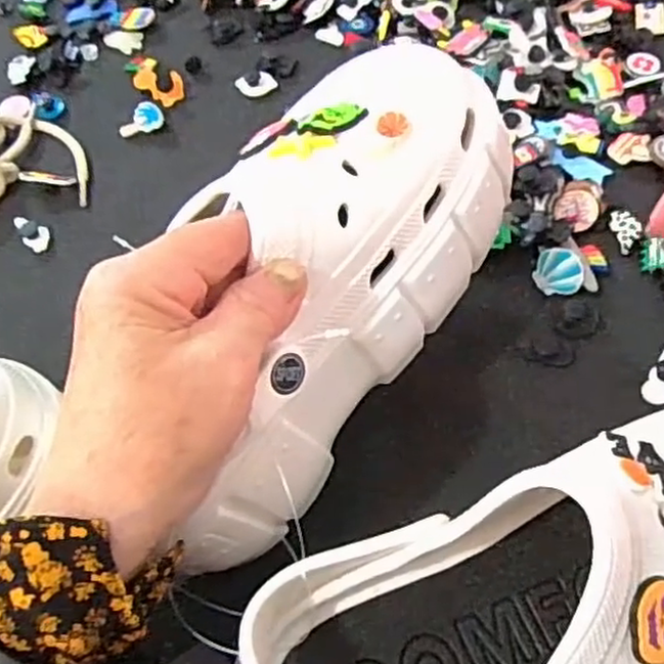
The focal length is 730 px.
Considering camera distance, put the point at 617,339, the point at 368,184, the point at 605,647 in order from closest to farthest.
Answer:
the point at 605,647
the point at 368,184
the point at 617,339

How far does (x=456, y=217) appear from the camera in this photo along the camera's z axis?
1.017ft

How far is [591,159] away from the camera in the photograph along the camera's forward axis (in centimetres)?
44.6

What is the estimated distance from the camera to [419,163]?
0.963 feet

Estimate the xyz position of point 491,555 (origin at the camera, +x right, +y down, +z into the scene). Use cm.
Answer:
(6.1, 8.6, 27.0)

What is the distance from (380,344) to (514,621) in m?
0.120

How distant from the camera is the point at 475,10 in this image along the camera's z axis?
0.538 m

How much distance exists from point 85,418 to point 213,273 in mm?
63

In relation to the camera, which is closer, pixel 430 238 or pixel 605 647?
pixel 605 647

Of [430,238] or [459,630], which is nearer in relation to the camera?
[459,630]

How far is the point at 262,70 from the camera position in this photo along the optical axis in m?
0.514

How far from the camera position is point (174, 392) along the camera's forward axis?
0.214 metres

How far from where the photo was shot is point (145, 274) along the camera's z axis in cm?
22.6

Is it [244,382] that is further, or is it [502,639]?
[502,639]

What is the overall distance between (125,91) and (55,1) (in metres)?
0.117

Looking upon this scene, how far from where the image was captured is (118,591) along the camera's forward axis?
213 mm

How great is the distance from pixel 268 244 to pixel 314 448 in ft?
0.302

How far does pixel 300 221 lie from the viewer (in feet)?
0.863

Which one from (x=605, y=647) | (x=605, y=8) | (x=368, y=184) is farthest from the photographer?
(x=605, y=8)

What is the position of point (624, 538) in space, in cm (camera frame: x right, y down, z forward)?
(8.9, 6.3, 21.4)

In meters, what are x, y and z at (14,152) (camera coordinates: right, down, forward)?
(-0.204, -0.114, 0.484)

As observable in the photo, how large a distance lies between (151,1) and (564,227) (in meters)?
0.363

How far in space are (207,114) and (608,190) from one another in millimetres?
270
